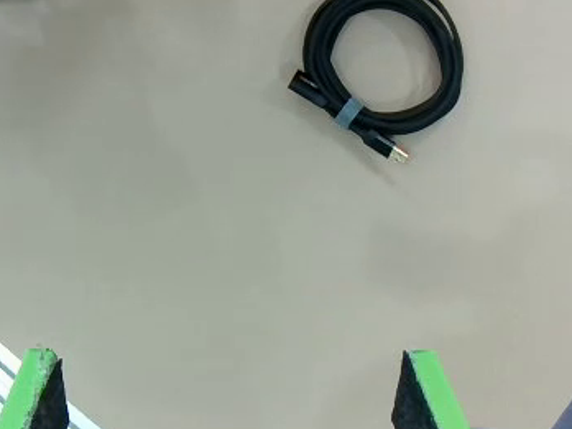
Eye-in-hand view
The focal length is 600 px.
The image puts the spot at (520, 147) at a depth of 44.3 cm.
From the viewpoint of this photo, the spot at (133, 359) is 41.6 cm away.
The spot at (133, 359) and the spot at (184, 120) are 17.8 cm apart.
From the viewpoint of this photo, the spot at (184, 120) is 42.9 cm away.
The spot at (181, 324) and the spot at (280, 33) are 22.7 cm apart.
